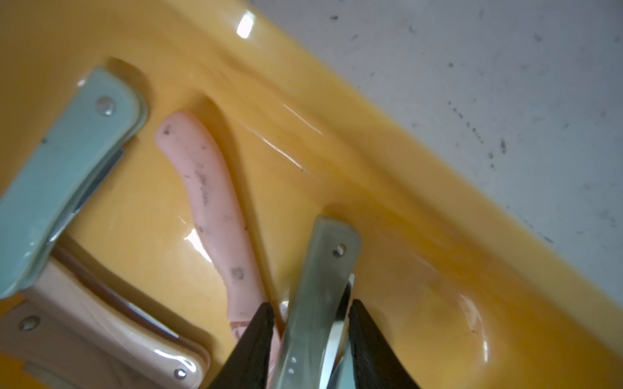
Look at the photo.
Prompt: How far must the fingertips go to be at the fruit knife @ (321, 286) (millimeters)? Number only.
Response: 18

